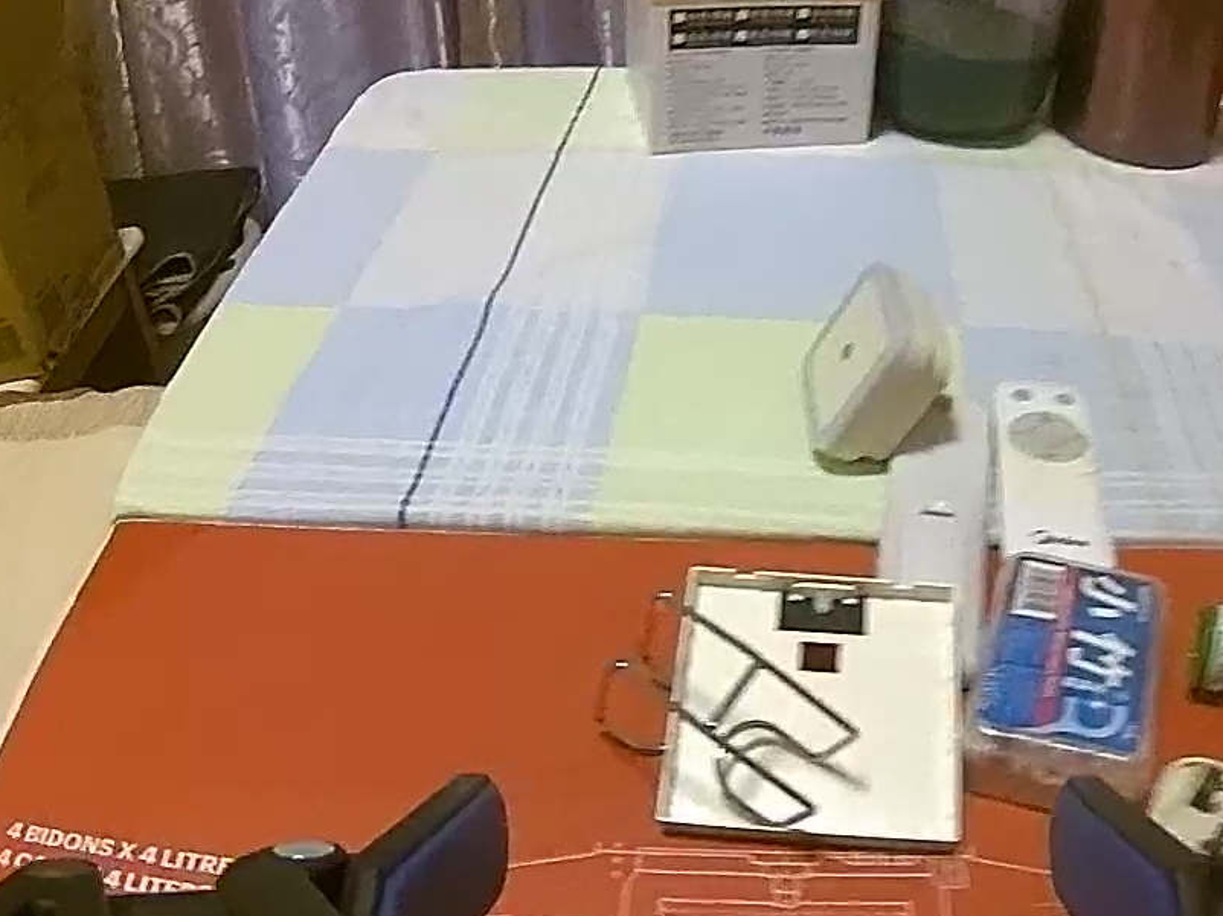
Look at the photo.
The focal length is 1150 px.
1. Would the white square container at pixel 873,374 take up less room on the table than the brown canister?
Options: no | yes
yes
2. If a gripper can open just wide enough to grasp the brown canister, can it open wide enough to grasp the white square container at pixel 873,374?
Options: yes | no
yes
3. Someone directly behind the camera, looking where it looks, wants to face the brown canister. Should they turn right or left?
Options: right | left
right
